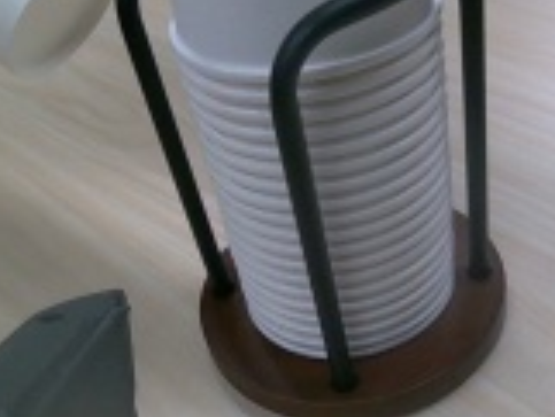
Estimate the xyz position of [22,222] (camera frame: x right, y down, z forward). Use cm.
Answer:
(-11.2, 0.7, 34.7)

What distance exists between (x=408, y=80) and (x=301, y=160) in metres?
0.037

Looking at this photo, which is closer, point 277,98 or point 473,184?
point 277,98

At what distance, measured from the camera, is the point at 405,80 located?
7.37 inches

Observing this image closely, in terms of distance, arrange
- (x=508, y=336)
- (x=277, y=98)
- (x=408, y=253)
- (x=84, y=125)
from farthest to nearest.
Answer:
(x=84, y=125), (x=508, y=336), (x=408, y=253), (x=277, y=98)

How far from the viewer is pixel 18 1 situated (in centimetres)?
23.4

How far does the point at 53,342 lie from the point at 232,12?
110 mm

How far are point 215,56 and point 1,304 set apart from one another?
0.172 m

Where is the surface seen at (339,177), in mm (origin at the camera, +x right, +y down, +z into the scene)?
(17, -8, 194)

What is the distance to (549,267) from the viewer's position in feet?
0.866

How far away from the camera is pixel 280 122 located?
0.167 m

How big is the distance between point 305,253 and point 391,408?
0.065 meters

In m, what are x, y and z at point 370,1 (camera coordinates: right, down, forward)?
(0.020, -0.043, 0.159)

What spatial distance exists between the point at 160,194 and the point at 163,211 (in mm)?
14

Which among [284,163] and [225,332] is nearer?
[284,163]

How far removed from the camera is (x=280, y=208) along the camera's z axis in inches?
7.93

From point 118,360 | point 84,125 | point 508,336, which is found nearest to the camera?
point 118,360

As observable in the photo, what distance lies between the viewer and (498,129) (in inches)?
13.23

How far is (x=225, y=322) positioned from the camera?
25.8cm

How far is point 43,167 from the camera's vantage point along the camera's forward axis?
38.0 centimetres

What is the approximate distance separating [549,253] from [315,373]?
0.103m

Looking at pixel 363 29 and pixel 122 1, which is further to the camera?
pixel 122 1

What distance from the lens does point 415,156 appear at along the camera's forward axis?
0.656 feet
